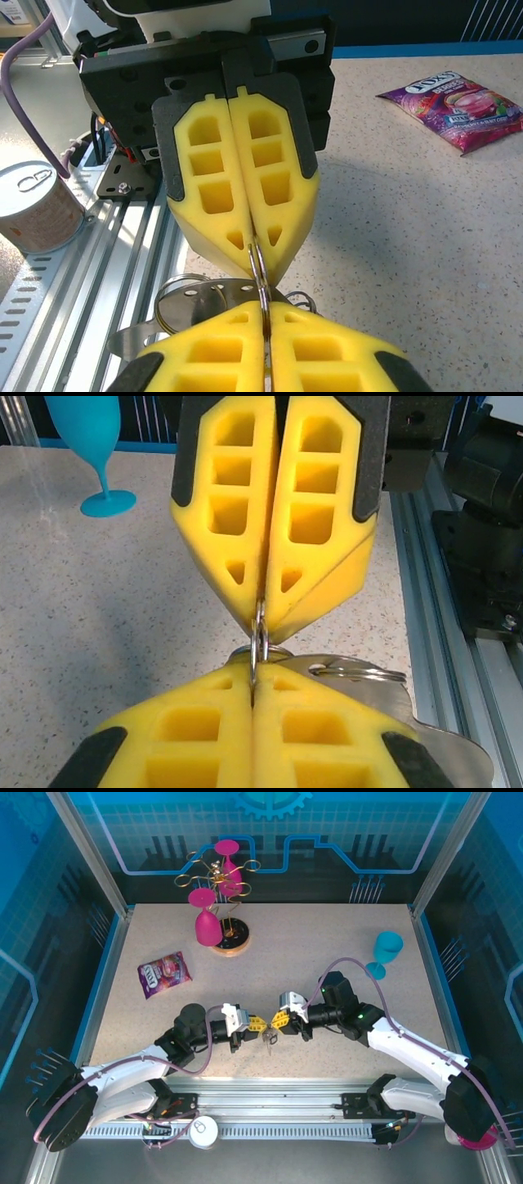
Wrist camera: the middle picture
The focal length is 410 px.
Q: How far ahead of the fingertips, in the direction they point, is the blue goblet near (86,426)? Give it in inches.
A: 15.6 in
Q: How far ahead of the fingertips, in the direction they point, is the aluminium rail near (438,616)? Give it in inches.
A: 8.9 in
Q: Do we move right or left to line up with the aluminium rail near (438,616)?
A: right
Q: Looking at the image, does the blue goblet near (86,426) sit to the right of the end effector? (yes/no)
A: no
